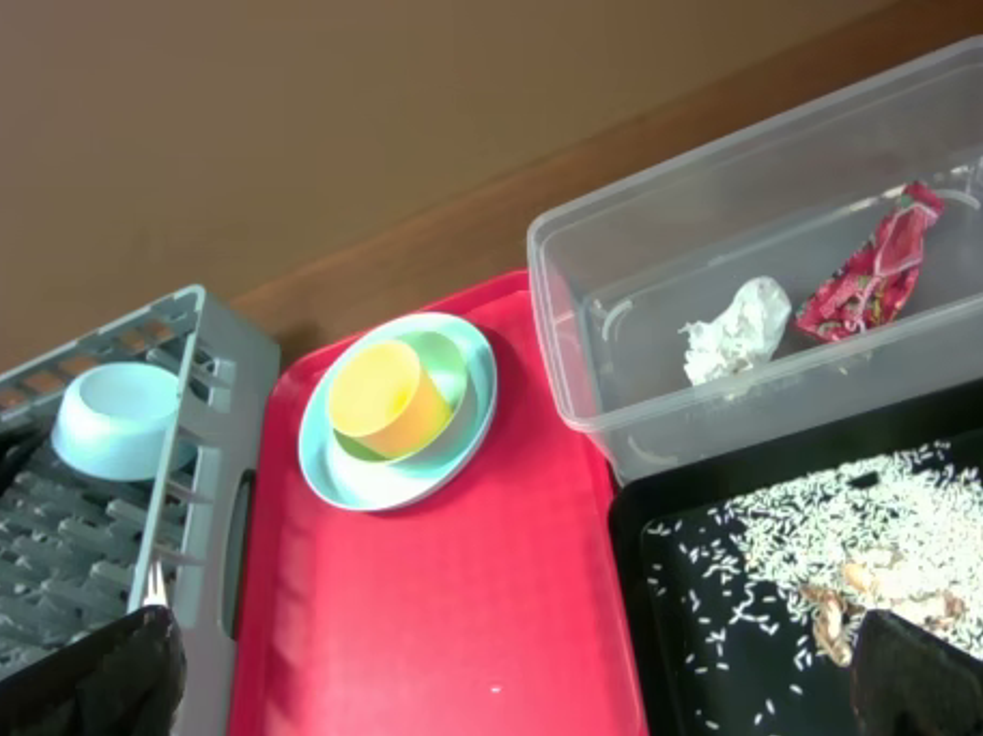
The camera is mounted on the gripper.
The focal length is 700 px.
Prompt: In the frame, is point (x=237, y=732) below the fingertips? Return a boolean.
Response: True.

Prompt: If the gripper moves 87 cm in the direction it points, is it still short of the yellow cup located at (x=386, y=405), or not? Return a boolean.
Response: False

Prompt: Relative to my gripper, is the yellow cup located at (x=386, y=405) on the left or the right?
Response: I'd say left.

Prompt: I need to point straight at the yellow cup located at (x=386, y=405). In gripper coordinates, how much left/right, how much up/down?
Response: The gripper should go 9.0 cm left and 13.8 cm down.

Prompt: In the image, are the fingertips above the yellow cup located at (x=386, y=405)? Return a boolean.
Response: False.

